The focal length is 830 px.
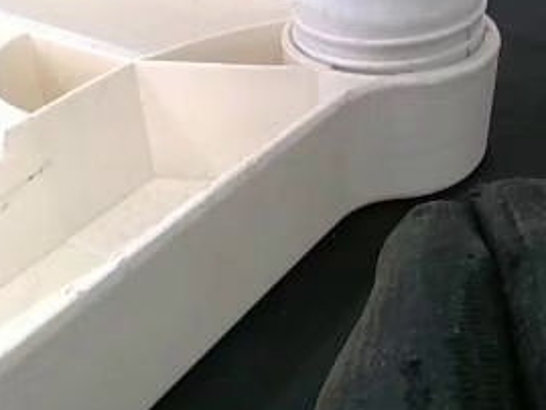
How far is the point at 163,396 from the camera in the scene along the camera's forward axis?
197 millimetres

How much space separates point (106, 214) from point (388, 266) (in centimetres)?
17.6

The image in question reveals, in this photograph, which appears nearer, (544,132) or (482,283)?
(482,283)

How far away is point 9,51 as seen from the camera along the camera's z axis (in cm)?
27.7

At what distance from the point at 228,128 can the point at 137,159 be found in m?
0.03

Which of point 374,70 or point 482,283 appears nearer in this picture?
point 482,283

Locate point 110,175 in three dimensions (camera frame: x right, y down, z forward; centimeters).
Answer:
(-4.6, -0.9, 24.8)

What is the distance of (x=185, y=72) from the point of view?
9.51 inches

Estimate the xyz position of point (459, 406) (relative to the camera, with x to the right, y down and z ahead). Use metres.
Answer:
(0.014, 0.015, 0.061)

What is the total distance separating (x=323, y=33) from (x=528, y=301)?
17.0 cm

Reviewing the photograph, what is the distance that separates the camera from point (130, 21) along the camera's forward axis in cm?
29.1

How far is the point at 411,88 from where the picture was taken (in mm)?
226

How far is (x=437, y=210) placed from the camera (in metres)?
0.09

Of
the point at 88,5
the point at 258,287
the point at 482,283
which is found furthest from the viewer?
the point at 88,5

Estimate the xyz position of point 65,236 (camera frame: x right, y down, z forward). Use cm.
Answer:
(-5.6, 0.8, 24.0)

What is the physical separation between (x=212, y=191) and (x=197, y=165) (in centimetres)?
7.2

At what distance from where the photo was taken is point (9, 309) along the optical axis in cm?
22.1

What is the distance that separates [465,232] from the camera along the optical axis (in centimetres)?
8.2

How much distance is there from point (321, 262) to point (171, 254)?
62mm

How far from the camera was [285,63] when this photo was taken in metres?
0.24

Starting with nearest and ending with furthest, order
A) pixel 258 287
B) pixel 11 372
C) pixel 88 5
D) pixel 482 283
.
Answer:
pixel 482 283 < pixel 11 372 < pixel 258 287 < pixel 88 5

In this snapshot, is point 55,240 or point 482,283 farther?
point 55,240
